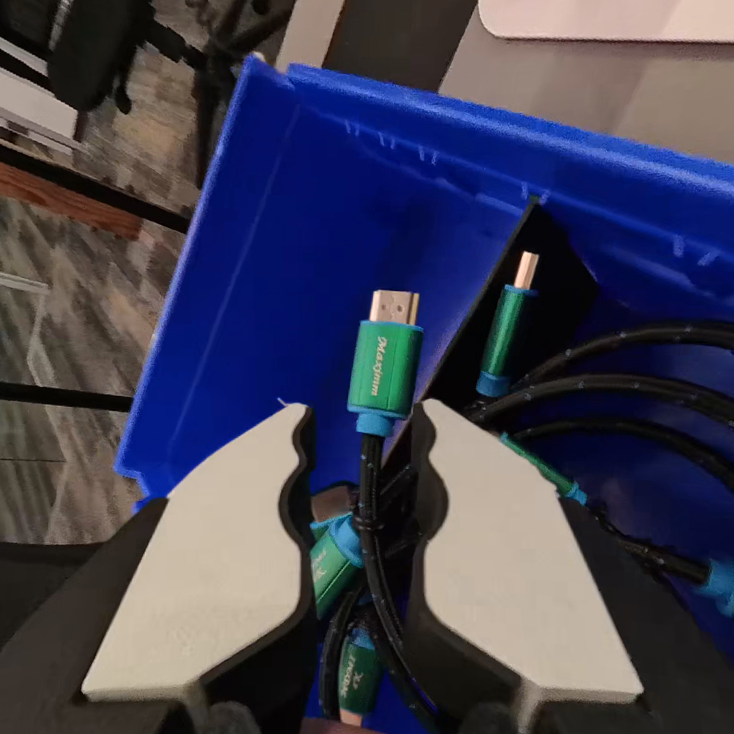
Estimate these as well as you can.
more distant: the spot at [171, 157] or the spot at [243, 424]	spot at [171, 157]
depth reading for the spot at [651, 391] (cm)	13.8
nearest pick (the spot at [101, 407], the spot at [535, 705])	spot at [535, 705]
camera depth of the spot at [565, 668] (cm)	5.8
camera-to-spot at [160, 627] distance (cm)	6.4
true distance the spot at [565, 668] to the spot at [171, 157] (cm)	259.9
